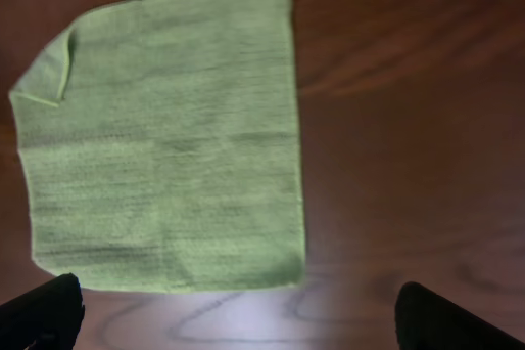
lateral correction for the green cloth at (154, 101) = left
the green cloth offset from the fingertips along pointing direction (millimetres) = 266
